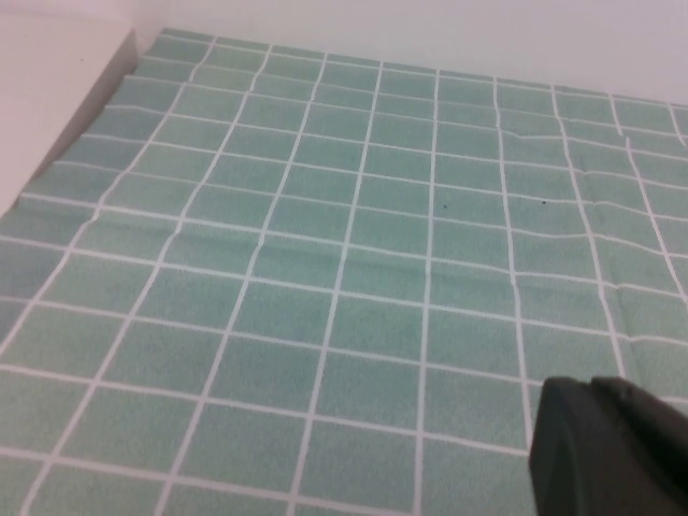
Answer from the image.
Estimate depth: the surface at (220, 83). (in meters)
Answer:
0.582 m.
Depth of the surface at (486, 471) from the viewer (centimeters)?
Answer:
30.3 cm.
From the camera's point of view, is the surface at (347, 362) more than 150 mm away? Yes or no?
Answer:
Yes.
